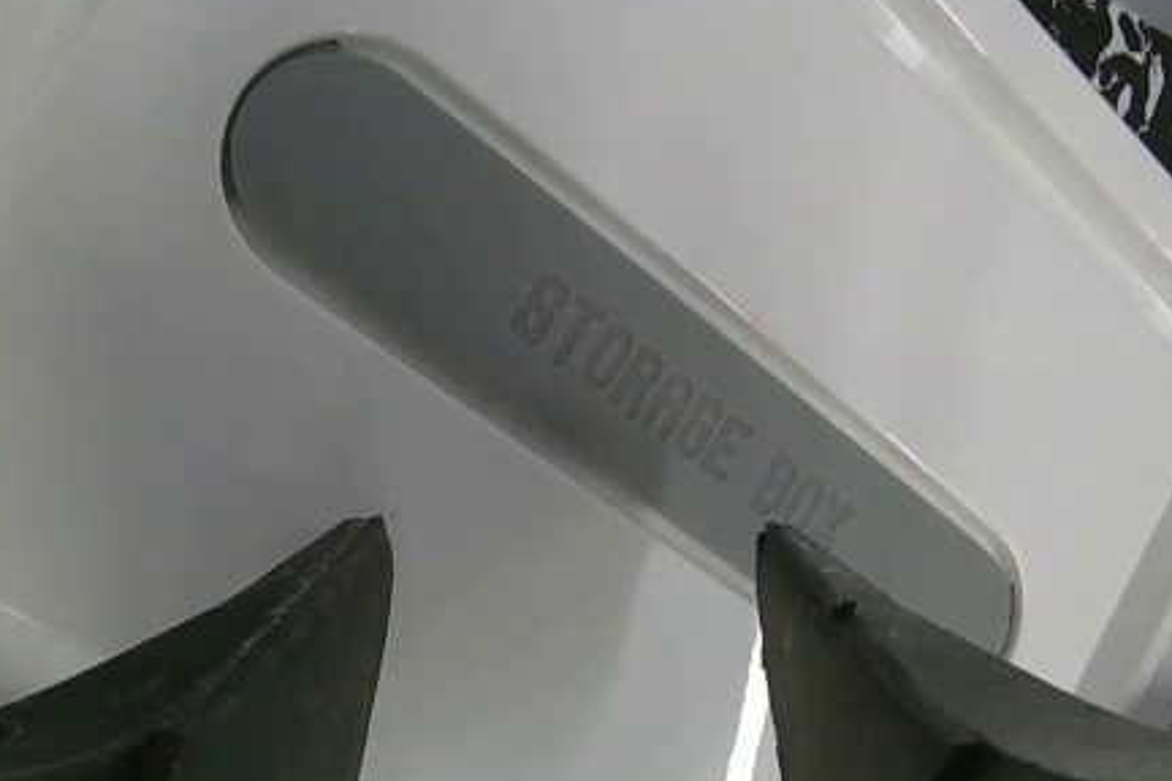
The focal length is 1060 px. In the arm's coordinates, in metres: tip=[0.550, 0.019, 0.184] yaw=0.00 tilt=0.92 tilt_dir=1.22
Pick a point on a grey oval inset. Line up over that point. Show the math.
Grey oval inset: pixel (603, 359)
Spot straight below the gripper: (528, 532)
Gap right in the picture: about 0.012 m
Gap up in the picture: about 0.026 m
Picture right, in the arm's axes = (cos(yaw), sin(yaw)) = (cos(0.00), sin(0.00)) = (1.000, 0.000)
Picture up, in the arm's axes = (-sin(yaw), cos(yaw)) = (0.000, 1.000)
Move = gap right * picture right + gap up * picture up = 0.012 * (1.000, 0.000) + 0.026 * (0.000, 1.000) = (0.012, 0.026) m
Goal = tip + move = (0.550, 0.019) + (0.012, 0.026) = (0.562, 0.045) m
Distance to move = sqrt(0.012^2 + 0.026^2) = 0.029 m
Lined up already (within 0.02 m)? 0.029 >= 0.02, so no
